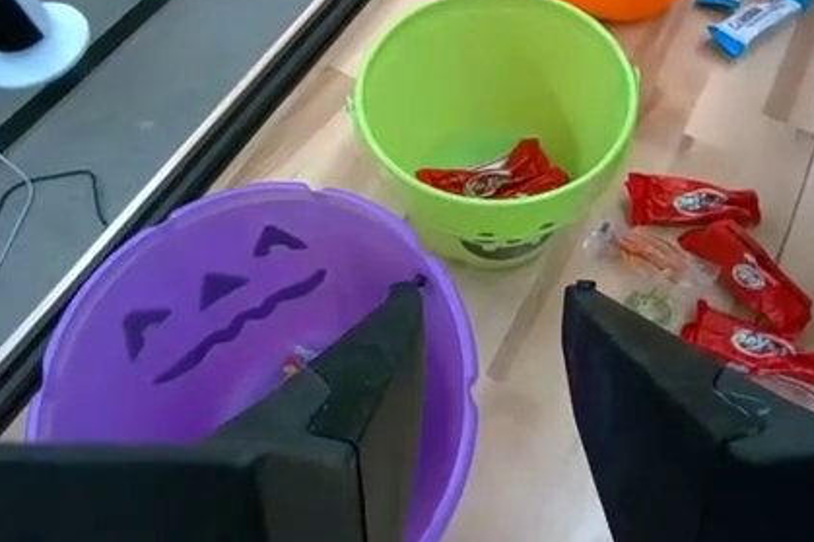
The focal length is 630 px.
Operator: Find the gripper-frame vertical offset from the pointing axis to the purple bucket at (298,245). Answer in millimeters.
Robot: 75 down
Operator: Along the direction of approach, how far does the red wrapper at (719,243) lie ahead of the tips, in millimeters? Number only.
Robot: 264
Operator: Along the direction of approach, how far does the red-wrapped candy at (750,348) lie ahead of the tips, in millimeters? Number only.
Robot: 213
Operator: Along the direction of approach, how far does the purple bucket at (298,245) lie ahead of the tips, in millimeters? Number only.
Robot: 197
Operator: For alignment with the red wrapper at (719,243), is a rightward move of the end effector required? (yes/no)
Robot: Yes
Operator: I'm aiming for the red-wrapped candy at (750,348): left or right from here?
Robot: right
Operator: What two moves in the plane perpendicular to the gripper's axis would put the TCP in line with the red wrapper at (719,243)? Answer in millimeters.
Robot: 165 to the right, 103 down
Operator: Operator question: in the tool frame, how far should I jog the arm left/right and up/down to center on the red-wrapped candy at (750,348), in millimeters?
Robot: 168 to the right, 146 down
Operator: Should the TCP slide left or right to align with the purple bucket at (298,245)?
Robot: left
